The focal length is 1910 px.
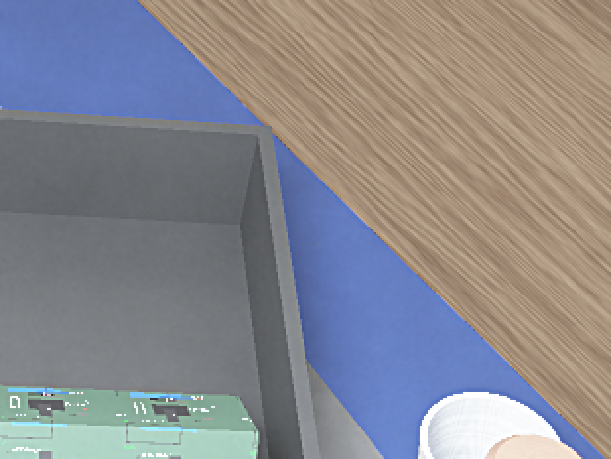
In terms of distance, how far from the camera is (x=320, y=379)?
43.06 inches

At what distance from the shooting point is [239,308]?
3.678 ft

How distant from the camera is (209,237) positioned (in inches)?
45.78

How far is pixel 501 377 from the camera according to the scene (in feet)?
3.687

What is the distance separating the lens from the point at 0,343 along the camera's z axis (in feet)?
3.499

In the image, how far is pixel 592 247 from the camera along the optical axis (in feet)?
7.113

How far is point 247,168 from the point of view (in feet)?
3.760

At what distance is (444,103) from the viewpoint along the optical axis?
232.3 cm

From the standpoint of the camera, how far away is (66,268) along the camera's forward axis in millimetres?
1121
